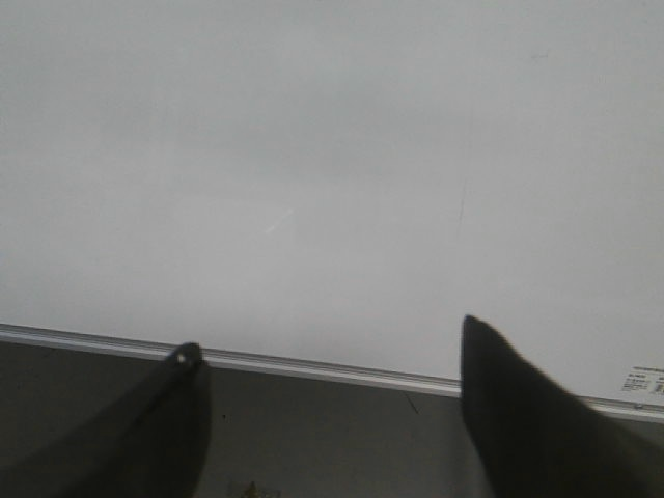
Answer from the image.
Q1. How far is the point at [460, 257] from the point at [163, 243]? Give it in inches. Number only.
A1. 8.0

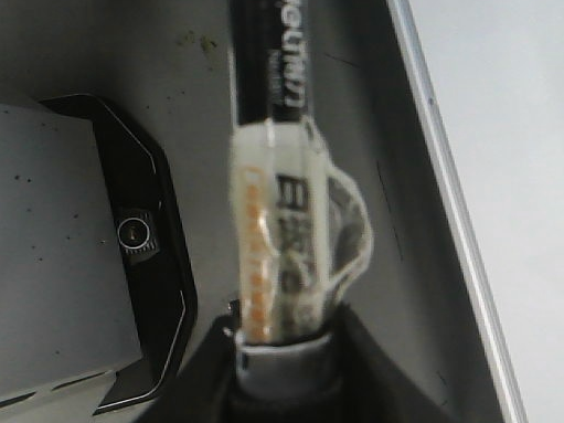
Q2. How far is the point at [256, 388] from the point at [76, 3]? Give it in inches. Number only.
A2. 44.0

